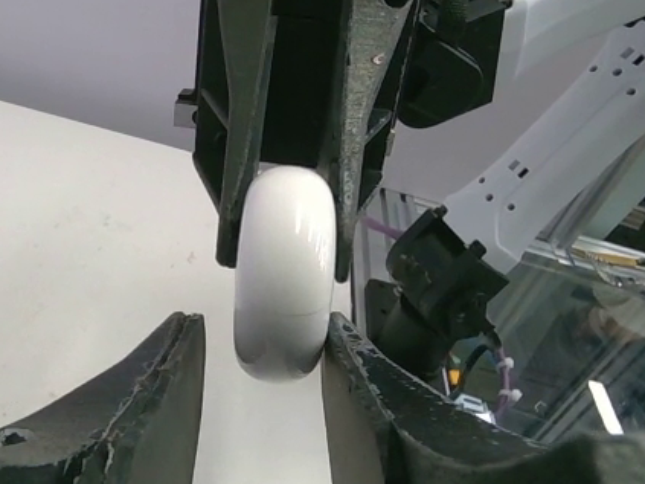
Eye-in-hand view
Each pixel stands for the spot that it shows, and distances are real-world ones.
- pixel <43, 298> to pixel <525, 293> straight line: 53.4 cm
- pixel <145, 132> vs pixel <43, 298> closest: pixel <43, 298>
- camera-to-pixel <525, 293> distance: 73.1 cm
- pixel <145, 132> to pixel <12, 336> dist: 39.3 cm
